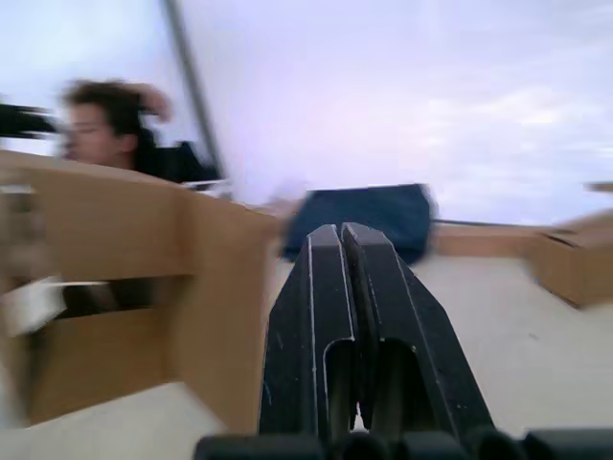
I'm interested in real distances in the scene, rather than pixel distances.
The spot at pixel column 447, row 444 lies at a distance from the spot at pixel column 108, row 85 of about 106 cm.
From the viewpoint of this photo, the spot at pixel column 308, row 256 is 8 cm away.
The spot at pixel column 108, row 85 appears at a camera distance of 91 cm.
